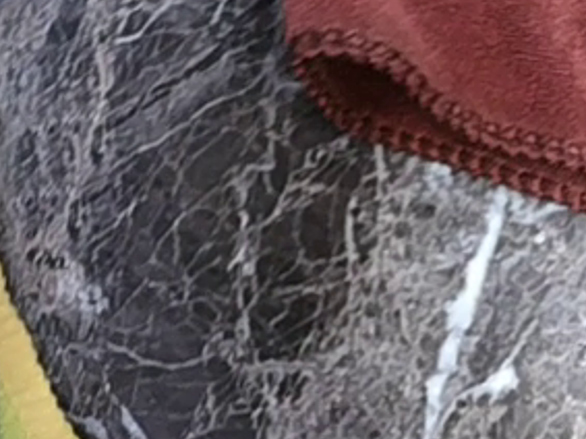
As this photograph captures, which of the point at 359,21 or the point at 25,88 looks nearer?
the point at 359,21

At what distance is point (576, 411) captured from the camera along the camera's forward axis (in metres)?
0.155

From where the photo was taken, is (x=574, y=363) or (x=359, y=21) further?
(x=574, y=363)

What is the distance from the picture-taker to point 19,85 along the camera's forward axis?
177 millimetres

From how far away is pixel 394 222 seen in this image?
0.161 metres

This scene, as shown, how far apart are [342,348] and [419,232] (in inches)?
1.28

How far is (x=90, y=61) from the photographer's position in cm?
17.3

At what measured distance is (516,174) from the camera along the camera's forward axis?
0.150m

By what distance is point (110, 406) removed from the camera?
177 mm

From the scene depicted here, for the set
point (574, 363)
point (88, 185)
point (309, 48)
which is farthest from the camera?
point (88, 185)

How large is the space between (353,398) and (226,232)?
49 millimetres

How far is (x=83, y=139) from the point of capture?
0.572 feet

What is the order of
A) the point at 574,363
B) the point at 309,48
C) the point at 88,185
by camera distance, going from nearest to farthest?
1. the point at 309,48
2. the point at 574,363
3. the point at 88,185

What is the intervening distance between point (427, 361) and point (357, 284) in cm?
2.4

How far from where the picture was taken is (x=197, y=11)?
0.167 meters

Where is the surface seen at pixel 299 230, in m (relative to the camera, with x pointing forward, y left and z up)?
(0.165, -0.001, -0.003)

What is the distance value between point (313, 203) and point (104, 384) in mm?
72

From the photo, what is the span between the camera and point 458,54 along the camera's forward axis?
149mm

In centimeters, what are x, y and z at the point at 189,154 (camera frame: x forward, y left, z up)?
(16.9, 2.5, 1.6)

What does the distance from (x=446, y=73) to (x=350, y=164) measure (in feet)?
0.102

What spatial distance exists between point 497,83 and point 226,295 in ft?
0.261

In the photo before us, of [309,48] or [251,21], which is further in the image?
[251,21]

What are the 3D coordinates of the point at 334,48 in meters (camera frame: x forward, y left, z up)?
(0.130, -0.008, 0.032)
